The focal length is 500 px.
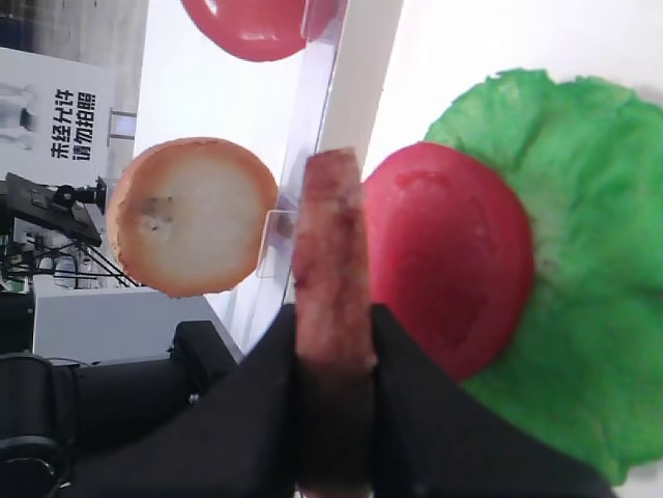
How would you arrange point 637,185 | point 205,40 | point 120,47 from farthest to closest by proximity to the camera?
1. point 120,47
2. point 205,40
3. point 637,185

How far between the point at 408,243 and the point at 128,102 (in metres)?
5.276

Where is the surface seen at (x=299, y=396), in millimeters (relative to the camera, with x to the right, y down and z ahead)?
(-6, 29, 91)

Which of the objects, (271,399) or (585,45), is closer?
(271,399)

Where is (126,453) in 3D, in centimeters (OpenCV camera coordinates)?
(-2.5, 2.7, 6.1)

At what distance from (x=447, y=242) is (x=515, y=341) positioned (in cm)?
3.6

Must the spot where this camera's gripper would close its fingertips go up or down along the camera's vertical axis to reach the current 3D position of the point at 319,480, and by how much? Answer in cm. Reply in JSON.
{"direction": "down", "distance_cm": 1.8}

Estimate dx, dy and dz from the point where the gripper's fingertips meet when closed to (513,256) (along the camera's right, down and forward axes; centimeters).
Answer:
(5.1, -1.8, 2.2)

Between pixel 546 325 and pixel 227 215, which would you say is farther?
pixel 227 215

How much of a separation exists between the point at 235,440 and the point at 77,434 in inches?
14.22

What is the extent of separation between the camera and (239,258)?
304 mm

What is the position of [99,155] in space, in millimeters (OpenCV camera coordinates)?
(-1316, -436, 2858)

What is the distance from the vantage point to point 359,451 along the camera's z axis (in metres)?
0.089

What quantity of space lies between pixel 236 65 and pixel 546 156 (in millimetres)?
304

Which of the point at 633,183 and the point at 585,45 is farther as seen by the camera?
the point at 585,45

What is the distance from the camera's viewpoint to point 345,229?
9.4 cm

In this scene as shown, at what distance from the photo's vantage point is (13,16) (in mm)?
6530

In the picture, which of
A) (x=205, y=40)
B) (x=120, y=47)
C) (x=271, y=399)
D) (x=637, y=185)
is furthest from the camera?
(x=120, y=47)

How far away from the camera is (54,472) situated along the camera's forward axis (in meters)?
0.345

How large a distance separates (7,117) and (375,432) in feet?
10.122

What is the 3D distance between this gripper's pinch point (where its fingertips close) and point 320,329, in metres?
0.034

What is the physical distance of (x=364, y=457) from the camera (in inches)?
3.51

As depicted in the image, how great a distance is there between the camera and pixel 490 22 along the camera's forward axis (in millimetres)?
188

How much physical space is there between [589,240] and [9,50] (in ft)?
10.158

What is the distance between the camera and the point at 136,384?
0.402m

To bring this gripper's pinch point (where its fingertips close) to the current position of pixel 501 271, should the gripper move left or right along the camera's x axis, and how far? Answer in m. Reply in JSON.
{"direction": "right", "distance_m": 0.049}

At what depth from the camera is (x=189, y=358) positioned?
1.406 ft
